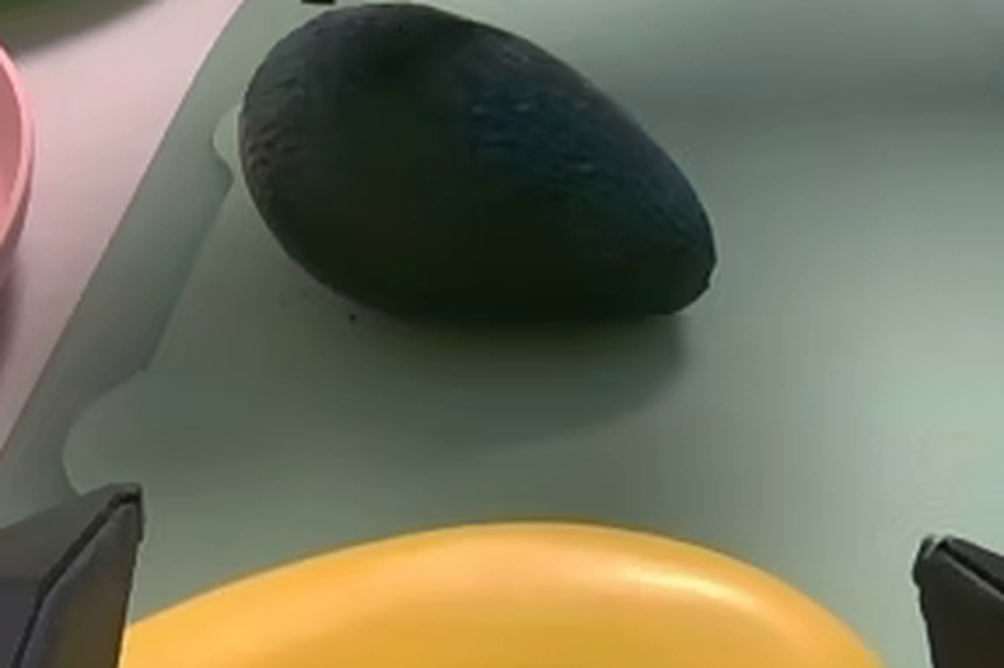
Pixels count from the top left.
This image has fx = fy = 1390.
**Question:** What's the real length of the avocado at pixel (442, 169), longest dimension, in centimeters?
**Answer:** 8.3

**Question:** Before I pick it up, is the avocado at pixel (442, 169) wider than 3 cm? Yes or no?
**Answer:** Yes

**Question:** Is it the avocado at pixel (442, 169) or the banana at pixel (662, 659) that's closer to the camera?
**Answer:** banana

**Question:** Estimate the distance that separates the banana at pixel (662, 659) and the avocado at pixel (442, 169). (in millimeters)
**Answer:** 105

